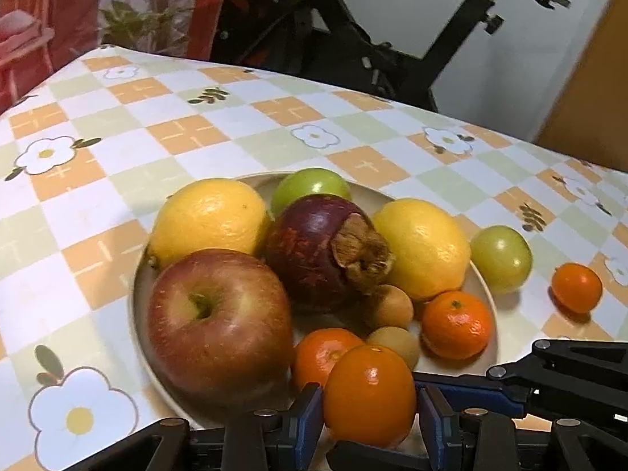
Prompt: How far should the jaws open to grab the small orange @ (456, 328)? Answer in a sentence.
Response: The estimated width of the small orange @ (456, 328) is 3.7 cm.

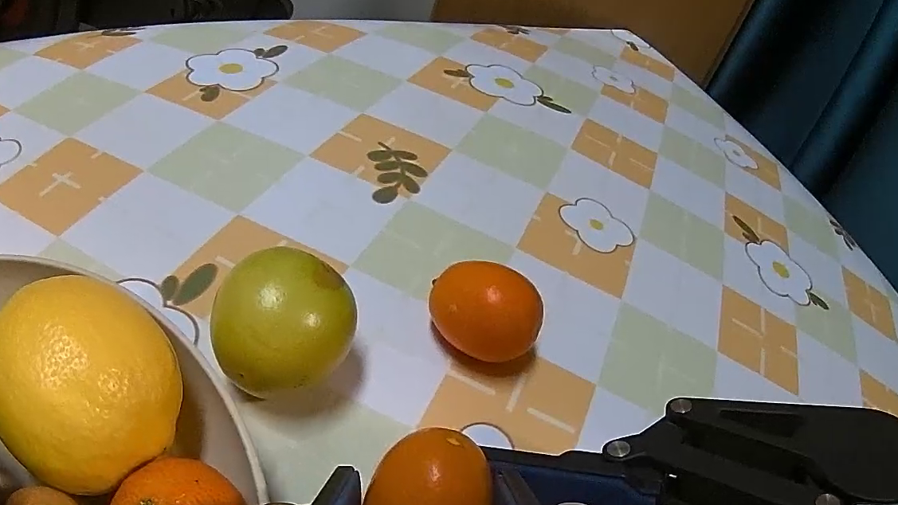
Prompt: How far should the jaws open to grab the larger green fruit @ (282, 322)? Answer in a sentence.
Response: The estimated width of the larger green fruit @ (282, 322) is 4.5 cm.

